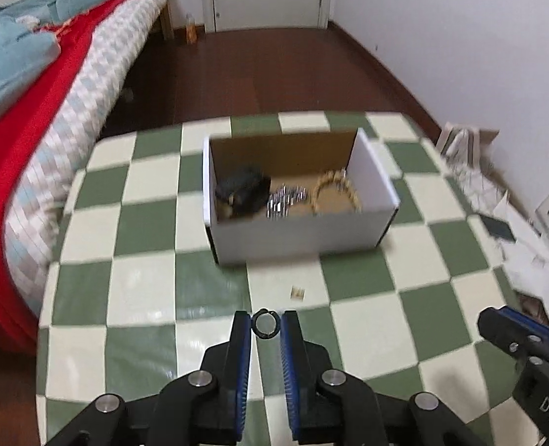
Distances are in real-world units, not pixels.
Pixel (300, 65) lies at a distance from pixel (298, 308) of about 1612 millimeters.
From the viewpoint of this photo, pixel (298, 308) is 285 millimeters away.
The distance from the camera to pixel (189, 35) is 1783 millimeters.
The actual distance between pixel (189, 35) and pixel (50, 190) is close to 1918 millimeters.
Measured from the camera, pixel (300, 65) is 1556 millimeters away.
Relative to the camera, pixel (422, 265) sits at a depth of 317 millimeters.
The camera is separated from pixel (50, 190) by 377 millimeters.
